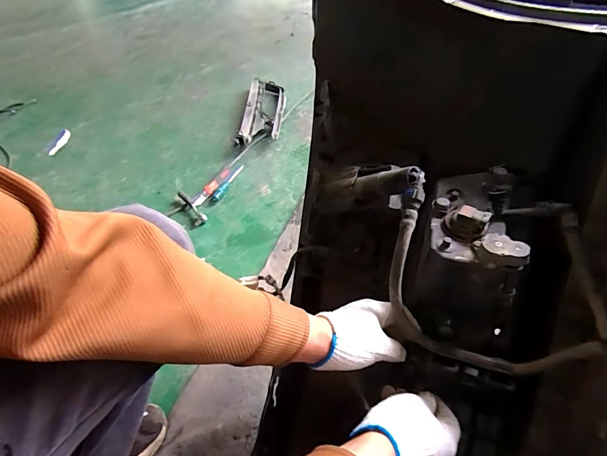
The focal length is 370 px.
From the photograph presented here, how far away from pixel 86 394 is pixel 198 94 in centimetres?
143.8

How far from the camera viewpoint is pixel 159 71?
1736mm

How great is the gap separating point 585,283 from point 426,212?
207 mm

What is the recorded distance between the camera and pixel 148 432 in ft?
1.999

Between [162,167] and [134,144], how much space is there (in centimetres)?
23.5

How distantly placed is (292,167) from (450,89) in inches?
26.50

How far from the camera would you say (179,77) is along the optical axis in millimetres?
1688

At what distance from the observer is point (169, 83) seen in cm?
163.4

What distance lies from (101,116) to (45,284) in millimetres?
1555

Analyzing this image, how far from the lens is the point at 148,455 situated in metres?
0.606

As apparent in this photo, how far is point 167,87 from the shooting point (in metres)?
1.616

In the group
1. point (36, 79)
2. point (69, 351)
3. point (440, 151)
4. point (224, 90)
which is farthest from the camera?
point (36, 79)

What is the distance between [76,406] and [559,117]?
738 millimetres

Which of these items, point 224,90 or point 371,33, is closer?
point 371,33

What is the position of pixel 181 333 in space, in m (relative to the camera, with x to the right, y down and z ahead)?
(-0.110, 0.096, 0.339)

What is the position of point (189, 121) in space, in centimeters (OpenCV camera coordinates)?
(-44.2, -41.2, 145.0)

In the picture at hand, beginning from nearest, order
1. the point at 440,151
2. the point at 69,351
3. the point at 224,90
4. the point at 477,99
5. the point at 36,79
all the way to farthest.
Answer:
1. the point at 69,351
2. the point at 477,99
3. the point at 440,151
4. the point at 224,90
5. the point at 36,79

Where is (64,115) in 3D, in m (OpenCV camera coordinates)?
(-1.017, -0.478, 1.591)

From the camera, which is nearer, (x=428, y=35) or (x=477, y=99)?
(x=428, y=35)

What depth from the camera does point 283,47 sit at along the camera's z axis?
1960 mm

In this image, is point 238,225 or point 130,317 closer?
point 130,317

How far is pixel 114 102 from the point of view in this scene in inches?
64.35

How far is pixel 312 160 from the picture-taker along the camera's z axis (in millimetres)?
598
